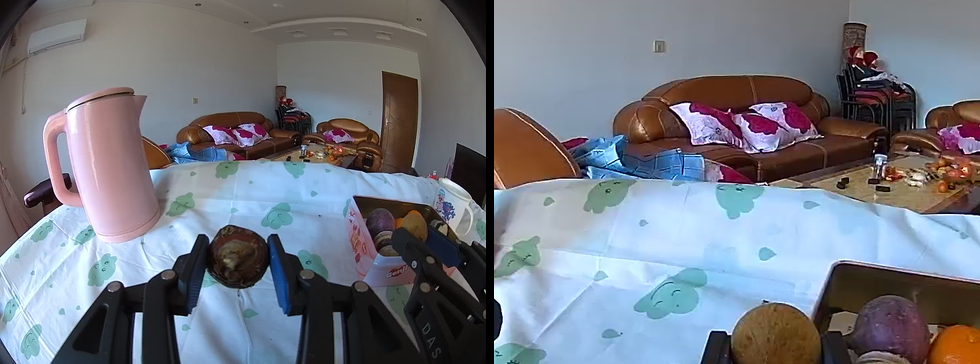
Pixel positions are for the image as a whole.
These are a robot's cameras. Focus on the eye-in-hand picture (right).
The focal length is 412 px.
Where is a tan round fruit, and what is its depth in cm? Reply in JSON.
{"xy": [775, 361], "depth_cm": 10.6}
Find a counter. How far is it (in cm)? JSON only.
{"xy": [633, 260], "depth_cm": 35.4}
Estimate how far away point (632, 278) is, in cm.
34.2
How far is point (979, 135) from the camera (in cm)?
309.7
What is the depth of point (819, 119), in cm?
359.3
